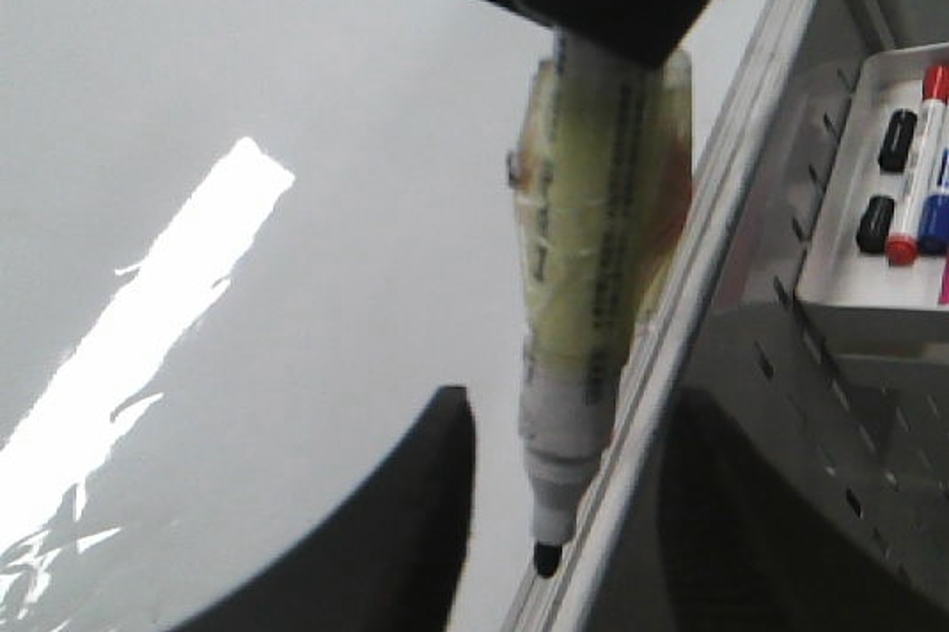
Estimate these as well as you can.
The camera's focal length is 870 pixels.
Operator: gripper pushed 20cm where it points... still short of the marker near (900, 249)?
Robot: Yes
Operator: Would you say the marker near (900, 249) is left or right of the gripper?
Robot: Right
